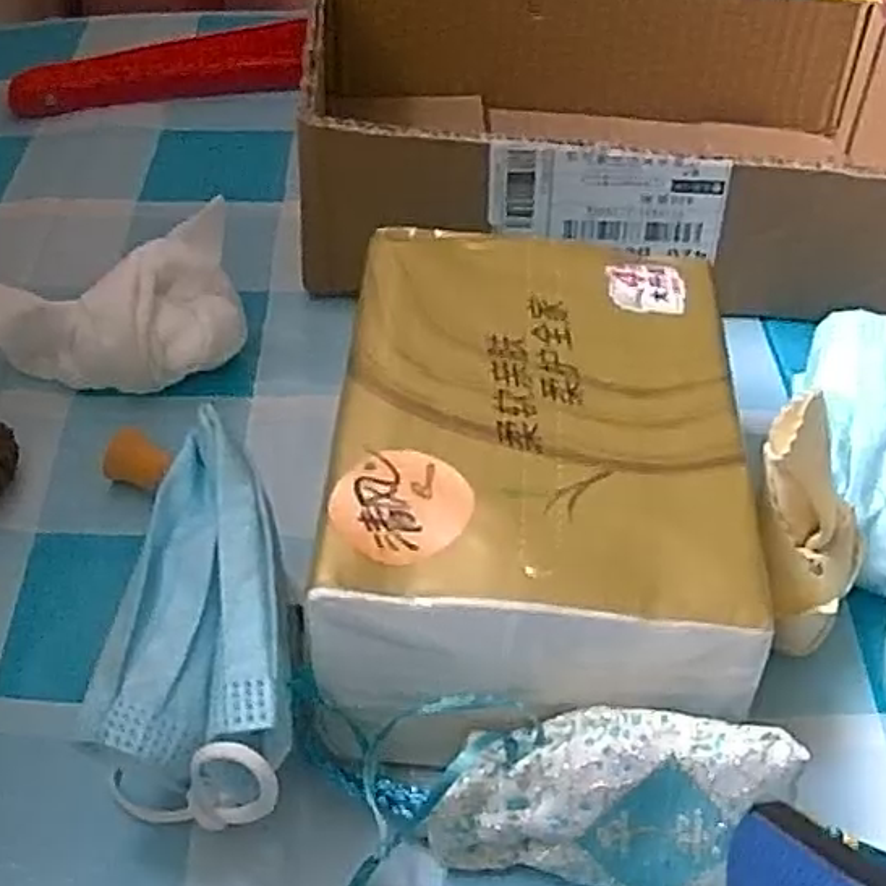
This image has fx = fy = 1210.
Operator: Reading the image from its left edge, does the white tissue at 157,318 come later than the gold tissue pack at 535,530?
Robot: No.
Operator: If a sheet were pulled sideways across the picture so it covered the blue face mask at 185,698 before the gold tissue pack at 535,530, which side would it come from, left or right?
Robot: Left.
Operator: Calling sorted(objects, key=lambda o: o.y) on pixel coordinates with y pointing down, which is last, the gold tissue pack at 535,530 or the blue face mask at 185,698?
Robot: The blue face mask.
